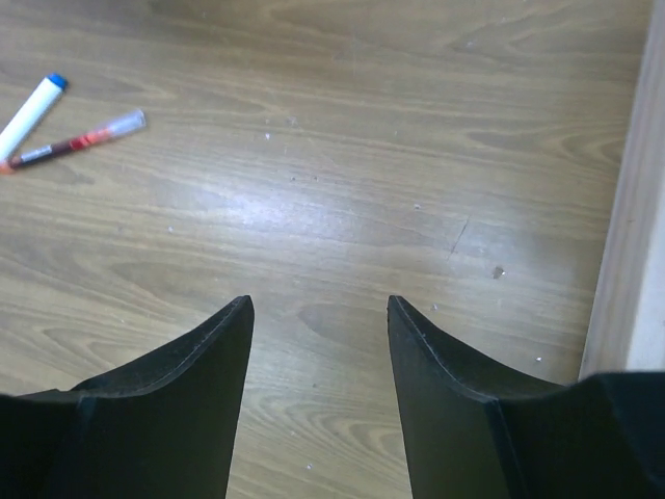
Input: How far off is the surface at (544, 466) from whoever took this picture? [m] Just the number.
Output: 0.045
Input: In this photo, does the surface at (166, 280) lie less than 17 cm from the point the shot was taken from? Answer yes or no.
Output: No.
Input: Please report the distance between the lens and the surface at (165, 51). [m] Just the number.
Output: 0.321
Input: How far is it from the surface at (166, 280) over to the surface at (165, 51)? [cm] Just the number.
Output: 18.1
